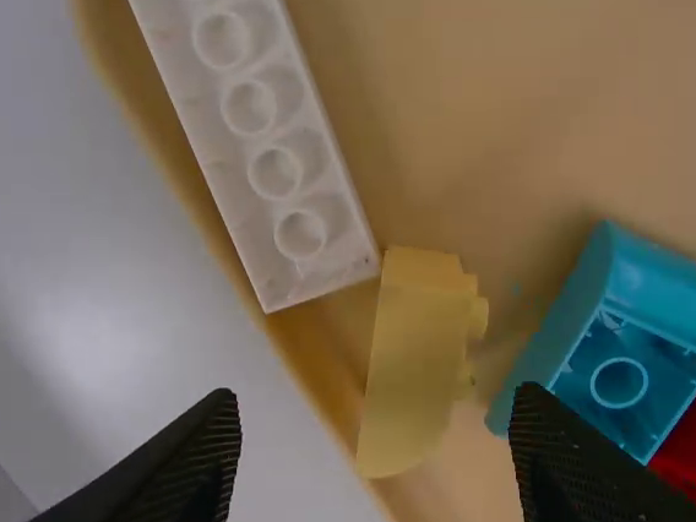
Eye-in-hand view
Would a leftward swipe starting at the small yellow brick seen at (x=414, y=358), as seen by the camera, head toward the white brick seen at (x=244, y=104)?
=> yes
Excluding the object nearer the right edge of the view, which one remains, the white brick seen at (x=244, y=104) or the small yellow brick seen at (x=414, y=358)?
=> the white brick
